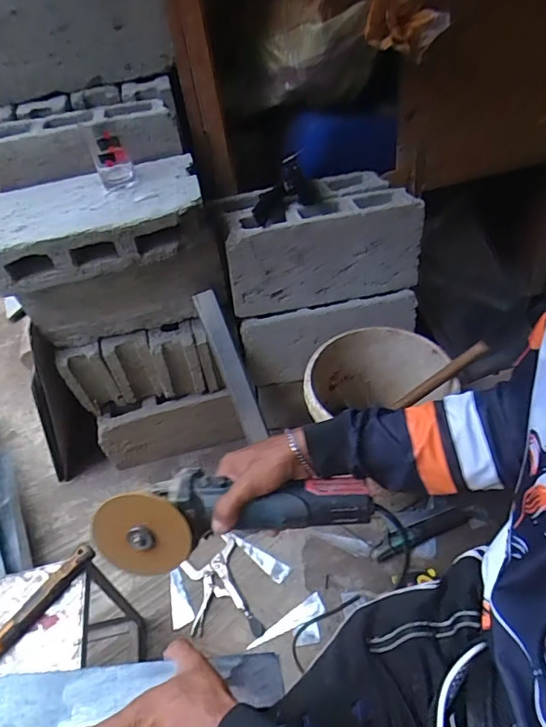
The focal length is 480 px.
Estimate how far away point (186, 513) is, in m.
0.482
